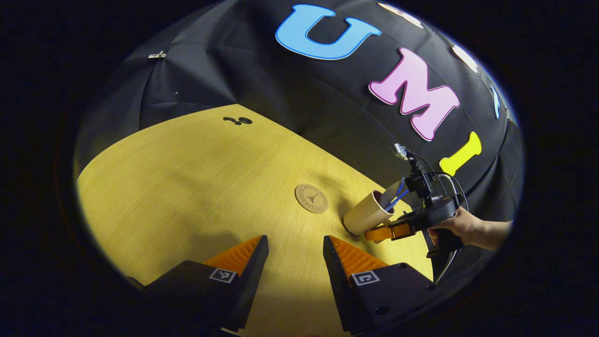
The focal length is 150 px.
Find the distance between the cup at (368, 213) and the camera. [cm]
Roughly 27cm.

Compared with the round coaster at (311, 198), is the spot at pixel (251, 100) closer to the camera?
no

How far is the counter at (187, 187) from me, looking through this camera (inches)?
Around 8in.

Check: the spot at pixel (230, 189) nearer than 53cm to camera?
yes

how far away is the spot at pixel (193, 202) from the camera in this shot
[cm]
Maybe 19cm.

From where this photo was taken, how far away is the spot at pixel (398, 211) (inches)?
The depth is 22in.

